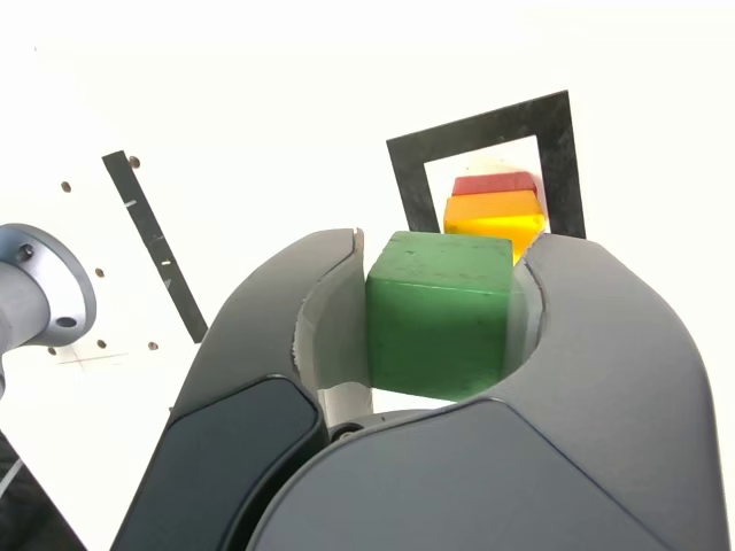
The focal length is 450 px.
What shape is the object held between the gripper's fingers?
It is shaped like a cube.
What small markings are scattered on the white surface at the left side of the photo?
Small dark round holes
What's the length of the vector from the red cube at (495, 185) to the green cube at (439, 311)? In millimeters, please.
142
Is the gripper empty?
No
